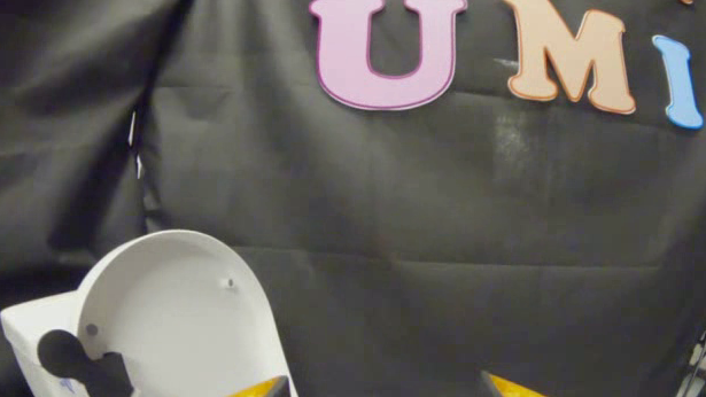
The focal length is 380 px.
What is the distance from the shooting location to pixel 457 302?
71.4cm

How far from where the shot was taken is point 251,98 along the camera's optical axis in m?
0.72

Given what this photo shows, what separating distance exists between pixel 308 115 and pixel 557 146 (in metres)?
0.51

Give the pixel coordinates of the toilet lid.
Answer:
(181, 322)

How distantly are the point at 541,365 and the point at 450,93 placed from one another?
71.7 cm

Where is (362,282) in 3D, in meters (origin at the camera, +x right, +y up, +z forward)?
(0.017, -0.191, 0.730)

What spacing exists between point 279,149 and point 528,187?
500 millimetres

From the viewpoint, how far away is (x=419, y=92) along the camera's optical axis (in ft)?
2.28

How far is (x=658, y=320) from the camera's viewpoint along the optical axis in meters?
0.69

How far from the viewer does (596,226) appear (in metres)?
0.69

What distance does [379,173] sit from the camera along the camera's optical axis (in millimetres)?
716

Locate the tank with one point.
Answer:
(32, 351)

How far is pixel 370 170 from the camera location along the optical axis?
717mm

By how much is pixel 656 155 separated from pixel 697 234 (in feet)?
0.94

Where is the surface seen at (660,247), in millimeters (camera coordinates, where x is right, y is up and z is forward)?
(734, -111, 678)

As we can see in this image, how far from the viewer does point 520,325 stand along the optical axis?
2.311 feet
